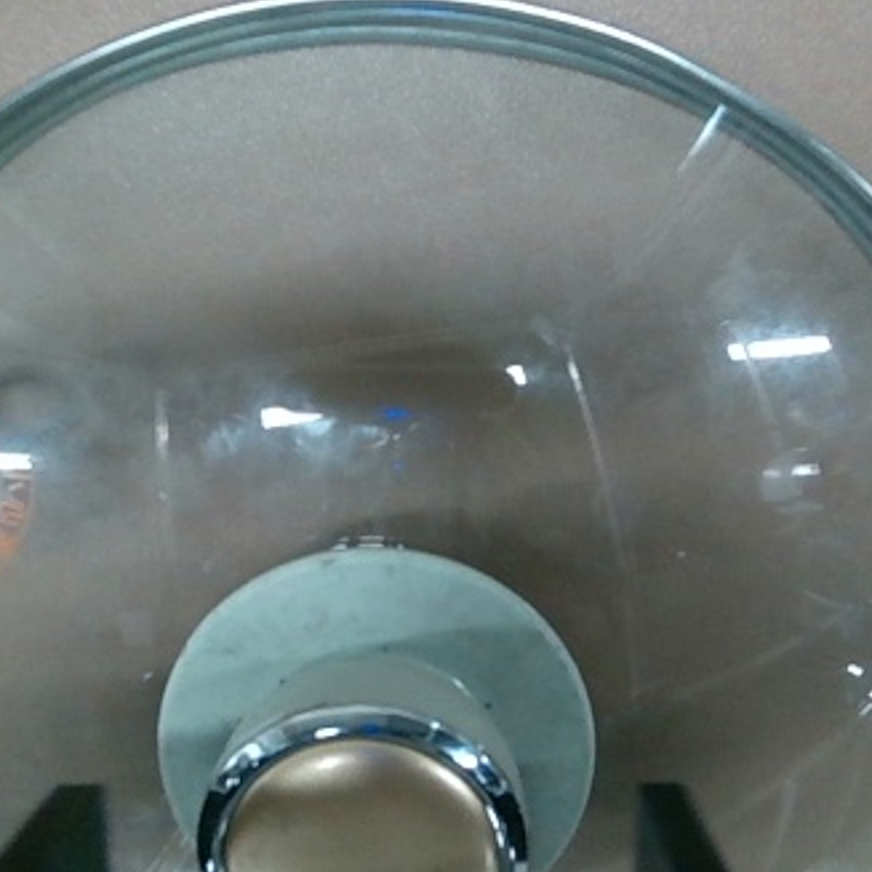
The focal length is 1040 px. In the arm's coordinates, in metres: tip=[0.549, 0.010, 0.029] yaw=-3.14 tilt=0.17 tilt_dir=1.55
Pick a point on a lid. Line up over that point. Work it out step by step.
Lid: pixel (777, 310)
Going straight down, the gripper lands at: (372, 818)
Gap right in the picture ≈ 0.073 m
Gap up in the picture ≈ 0.074 m
Picture right, in the arm's axes = (cos(yaw), sin(yaw)) = (cos(-3.14), sin(-3.14)) = (-1.000, -0.002)
Picture up, in the arm's axes = (-sin(yaw), cos(yaw)) = (0.002, -1.000)
Move = gap right × picture right + gap up × picture up = 0.073 × (-1.000, -0.002) + 0.074 × (0.002, -1.000) = (-0.073, -0.074) m
Target = tip + move = (0.549, 0.010) + (-0.073, -0.074) = (0.476, -0.064) m
Distance to move = √((-0.073)² + (-0.074)²) = 0.104 m
Lined up before moving (within 0.02 m)? 0.104 ≥ 0.02, so no
